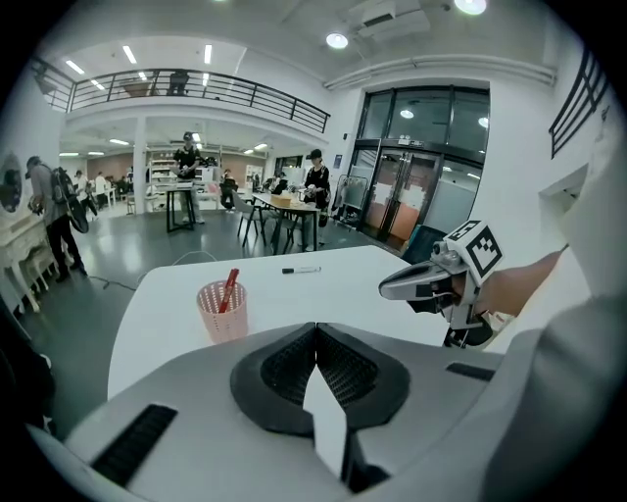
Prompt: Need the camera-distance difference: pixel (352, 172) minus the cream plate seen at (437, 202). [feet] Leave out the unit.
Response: Not in view.

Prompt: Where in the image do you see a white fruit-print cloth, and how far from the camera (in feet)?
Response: No white fruit-print cloth visible.

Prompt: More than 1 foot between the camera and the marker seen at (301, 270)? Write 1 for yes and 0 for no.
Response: 1

